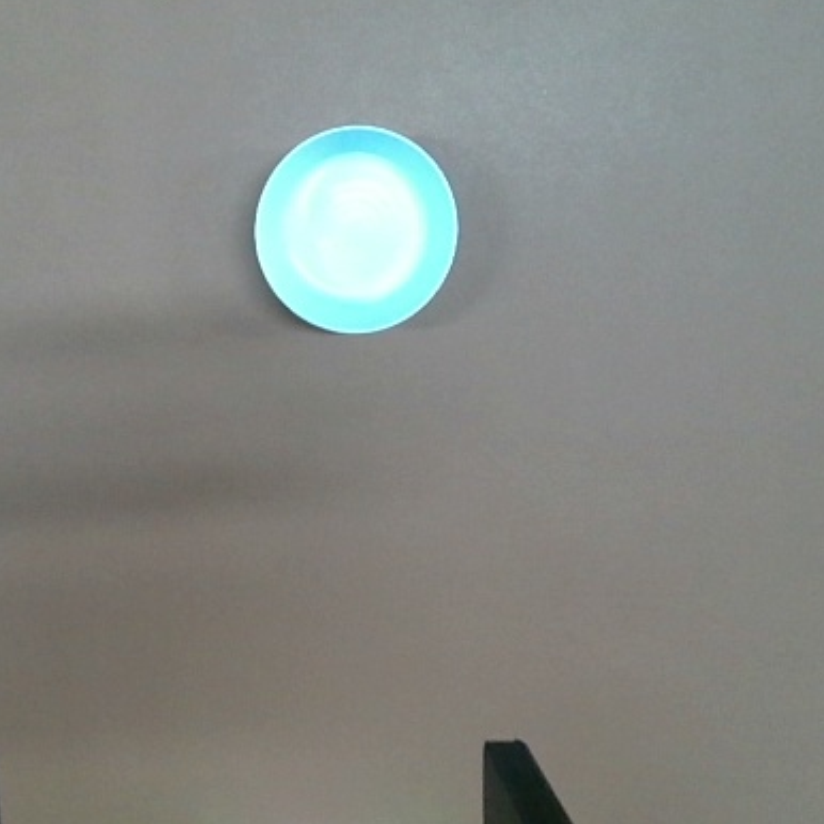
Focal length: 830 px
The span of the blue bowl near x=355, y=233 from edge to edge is 13 cm.
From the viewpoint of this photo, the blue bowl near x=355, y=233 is 53 cm away.
